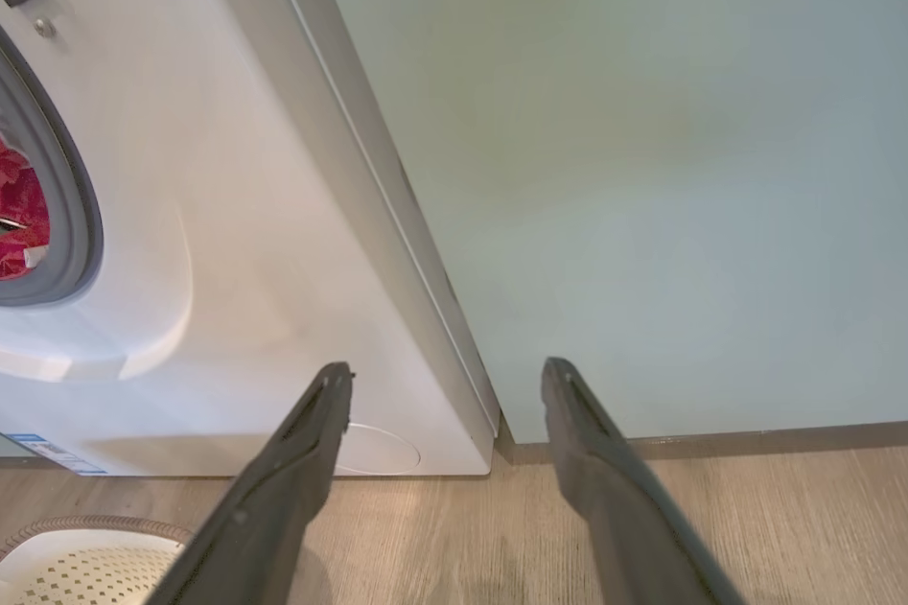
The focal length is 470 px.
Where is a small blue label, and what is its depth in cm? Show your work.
Location: (56, 451)
Edge pixels: (15, 433), (96, 476)
Span in pixels = √((96 − 15)² + (476 − 433)²) = 92 px
Physical span ≈ 12.0 cm
Distance from the camera = focal length × physical span / span in pixels = 470 × 12.0 / 92 = 61.3 cm
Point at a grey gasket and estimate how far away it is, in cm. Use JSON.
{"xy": [81, 230], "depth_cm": 29.3}
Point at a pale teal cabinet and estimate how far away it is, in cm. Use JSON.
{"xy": [691, 193], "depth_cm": 21.0}
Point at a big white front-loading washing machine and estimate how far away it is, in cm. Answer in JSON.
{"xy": [242, 241], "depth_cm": 25.5}
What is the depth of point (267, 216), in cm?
23.9
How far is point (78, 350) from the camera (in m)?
0.406
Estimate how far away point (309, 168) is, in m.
0.216
